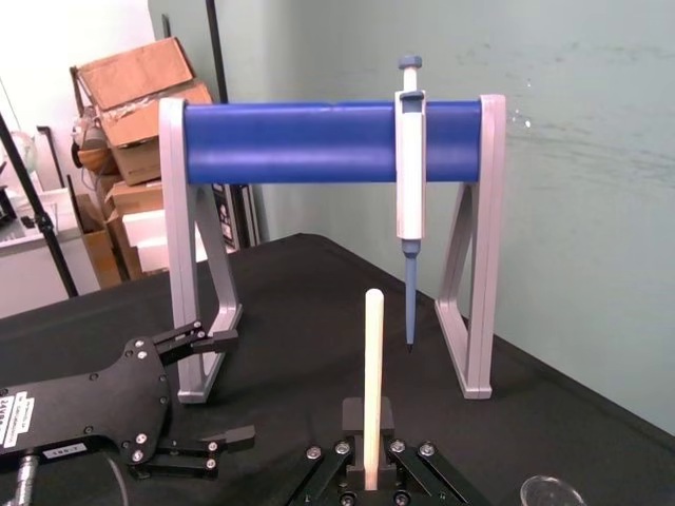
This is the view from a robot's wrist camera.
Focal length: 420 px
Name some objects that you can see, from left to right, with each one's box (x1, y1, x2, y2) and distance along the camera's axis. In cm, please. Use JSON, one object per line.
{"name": "cardboard box", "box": [72, 38, 211, 186], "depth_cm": 146.3}
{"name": "cardboard box", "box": [76, 195, 121, 288], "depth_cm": 191.7}
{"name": "cardboard box", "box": [105, 180, 163, 217], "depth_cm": 153.2}
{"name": "cardboard box", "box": [107, 210, 143, 280], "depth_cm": 179.0}
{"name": "cardboard box", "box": [138, 240, 207, 275], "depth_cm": 157.3}
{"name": "blue and gray pipette stand", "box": [159, 57, 505, 403], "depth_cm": 33.1}
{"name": "white and blue pipette", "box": [394, 56, 426, 351], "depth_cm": 32.6}

